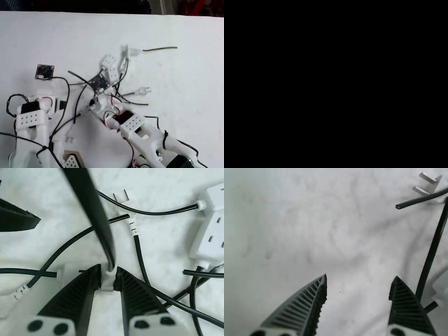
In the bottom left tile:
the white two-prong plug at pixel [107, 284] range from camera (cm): 13.0
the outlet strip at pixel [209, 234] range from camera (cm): 14.9
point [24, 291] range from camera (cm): 15.6
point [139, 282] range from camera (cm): 11.4
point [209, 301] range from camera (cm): 14.9
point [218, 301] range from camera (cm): 14.9
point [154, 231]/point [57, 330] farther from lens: point [154, 231]
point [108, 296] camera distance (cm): 15.3
